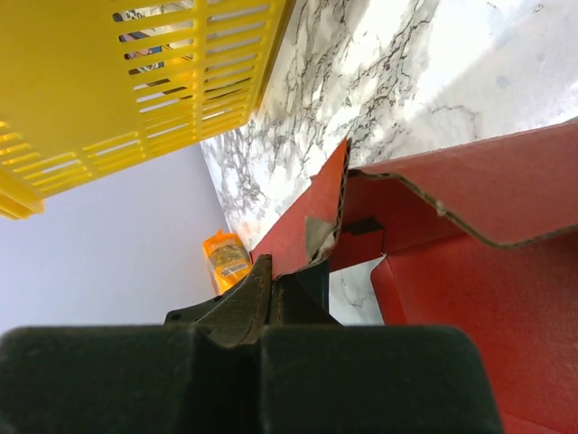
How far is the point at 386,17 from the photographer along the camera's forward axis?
159 mm

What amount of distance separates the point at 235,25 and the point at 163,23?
0.046 metres

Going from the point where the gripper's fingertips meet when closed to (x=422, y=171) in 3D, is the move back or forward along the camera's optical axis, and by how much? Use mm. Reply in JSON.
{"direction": "back", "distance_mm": 75}

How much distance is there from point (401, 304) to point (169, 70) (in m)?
0.210

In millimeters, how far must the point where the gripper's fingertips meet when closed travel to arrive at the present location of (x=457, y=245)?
78

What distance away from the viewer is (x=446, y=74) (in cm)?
13.9

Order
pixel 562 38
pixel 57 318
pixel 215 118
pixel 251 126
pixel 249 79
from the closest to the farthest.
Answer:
pixel 562 38, pixel 249 79, pixel 215 118, pixel 251 126, pixel 57 318

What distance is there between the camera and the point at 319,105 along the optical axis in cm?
24.2

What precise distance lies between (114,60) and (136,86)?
31 millimetres

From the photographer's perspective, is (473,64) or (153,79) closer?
(473,64)

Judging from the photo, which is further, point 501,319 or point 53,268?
point 53,268

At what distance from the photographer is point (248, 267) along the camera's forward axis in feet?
2.039

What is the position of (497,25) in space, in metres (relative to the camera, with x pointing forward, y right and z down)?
(0.115, 0.068, -0.063)

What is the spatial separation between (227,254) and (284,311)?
1.892ft

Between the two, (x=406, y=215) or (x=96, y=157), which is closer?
(x=406, y=215)

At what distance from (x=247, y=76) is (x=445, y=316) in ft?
0.735

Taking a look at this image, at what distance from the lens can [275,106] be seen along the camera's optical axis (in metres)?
0.314

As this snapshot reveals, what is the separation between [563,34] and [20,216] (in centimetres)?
37.8

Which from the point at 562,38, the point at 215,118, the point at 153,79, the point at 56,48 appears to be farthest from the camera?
the point at 215,118

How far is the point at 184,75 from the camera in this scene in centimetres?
24.7

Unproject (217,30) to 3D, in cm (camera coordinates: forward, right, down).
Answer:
(21.3, -4.5, -11.4)

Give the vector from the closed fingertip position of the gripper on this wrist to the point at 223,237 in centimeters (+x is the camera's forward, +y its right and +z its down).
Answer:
(54.6, -12.7, 1.6)

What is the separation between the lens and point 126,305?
2.399 feet

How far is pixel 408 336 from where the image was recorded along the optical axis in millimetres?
33

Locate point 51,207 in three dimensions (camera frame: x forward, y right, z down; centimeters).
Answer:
(73.1, -49.9, -2.4)

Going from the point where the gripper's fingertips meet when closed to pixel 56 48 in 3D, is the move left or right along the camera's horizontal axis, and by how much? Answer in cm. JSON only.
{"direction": "left", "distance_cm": 11.2}

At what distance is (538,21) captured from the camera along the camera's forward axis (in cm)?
10.4
